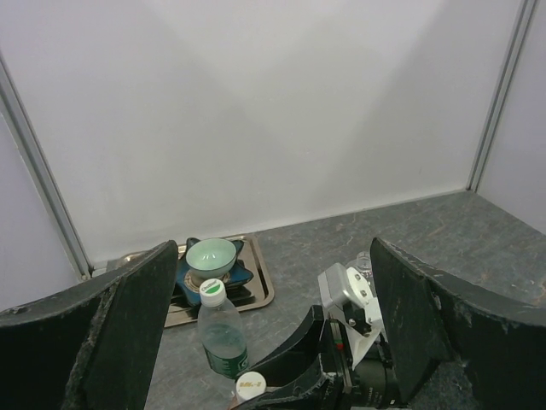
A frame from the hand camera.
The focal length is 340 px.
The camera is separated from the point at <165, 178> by eighty centimetres.
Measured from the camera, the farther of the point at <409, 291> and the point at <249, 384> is the point at <249, 384>.
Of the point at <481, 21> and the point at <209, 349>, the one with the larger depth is the point at <481, 21>.
